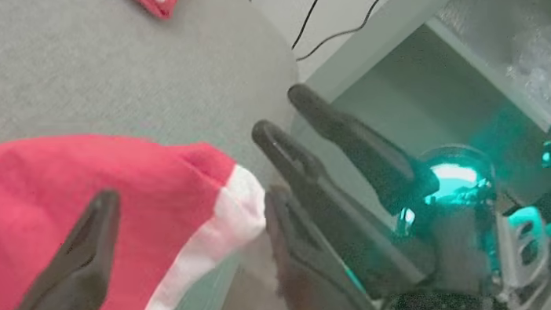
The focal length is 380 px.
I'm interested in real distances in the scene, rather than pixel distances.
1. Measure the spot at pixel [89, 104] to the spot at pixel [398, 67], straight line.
Approximately 89.4 cm.
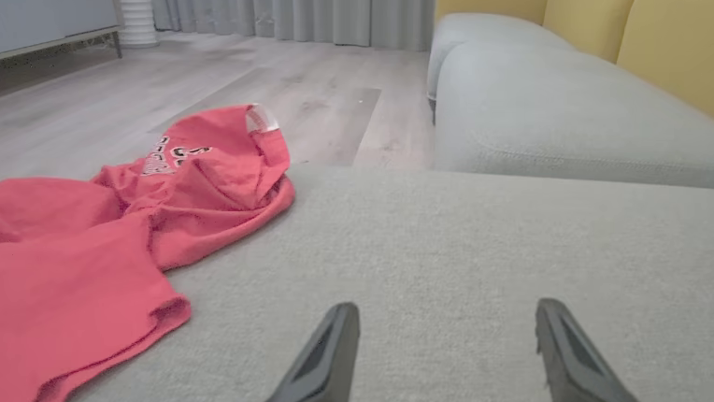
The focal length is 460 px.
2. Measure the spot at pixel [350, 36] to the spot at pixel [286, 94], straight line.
Approximately 179.1 cm.
